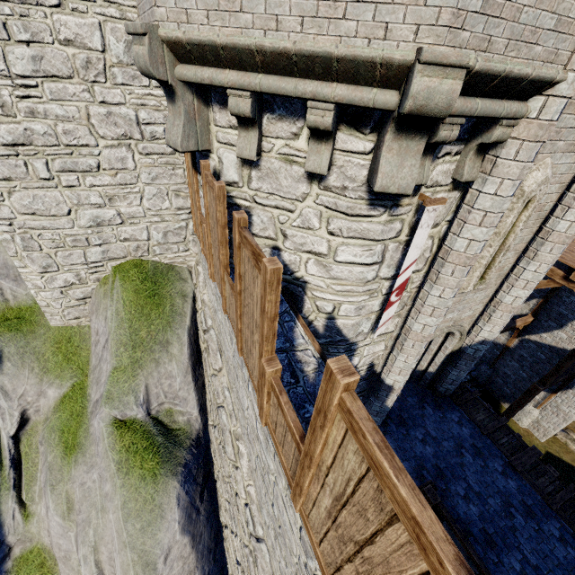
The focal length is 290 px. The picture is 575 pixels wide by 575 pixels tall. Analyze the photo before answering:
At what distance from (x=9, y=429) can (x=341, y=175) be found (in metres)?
9.80

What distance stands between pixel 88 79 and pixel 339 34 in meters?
4.72

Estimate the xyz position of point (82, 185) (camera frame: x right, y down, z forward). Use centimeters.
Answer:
(-423, -210, 592)

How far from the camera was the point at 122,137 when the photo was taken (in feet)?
18.7

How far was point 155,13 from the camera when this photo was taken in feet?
10.8

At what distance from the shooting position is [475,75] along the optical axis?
289 cm

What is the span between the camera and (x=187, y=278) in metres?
7.90

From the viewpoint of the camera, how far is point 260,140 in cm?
410

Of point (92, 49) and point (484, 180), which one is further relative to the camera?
point (92, 49)

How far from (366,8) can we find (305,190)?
6.71 feet

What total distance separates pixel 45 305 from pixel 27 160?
3607mm

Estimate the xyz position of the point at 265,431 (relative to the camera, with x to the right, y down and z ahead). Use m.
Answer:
(-0.29, 1.91, 3.81)

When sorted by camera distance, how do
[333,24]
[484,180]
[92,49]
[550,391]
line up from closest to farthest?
[333,24] → [484,180] → [92,49] → [550,391]

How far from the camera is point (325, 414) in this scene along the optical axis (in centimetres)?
174

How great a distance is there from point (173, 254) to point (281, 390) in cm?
599

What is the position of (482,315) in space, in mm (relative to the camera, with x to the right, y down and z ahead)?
(5185, 754, 7664)

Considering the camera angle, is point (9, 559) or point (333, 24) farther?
point (9, 559)

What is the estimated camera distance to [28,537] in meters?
7.22

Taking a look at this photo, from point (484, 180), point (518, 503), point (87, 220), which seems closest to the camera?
point (484, 180)

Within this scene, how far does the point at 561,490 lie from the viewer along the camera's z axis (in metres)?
7.68

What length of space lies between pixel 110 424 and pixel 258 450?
3777mm

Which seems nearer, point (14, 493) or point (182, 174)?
point (182, 174)

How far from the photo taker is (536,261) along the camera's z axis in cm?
634
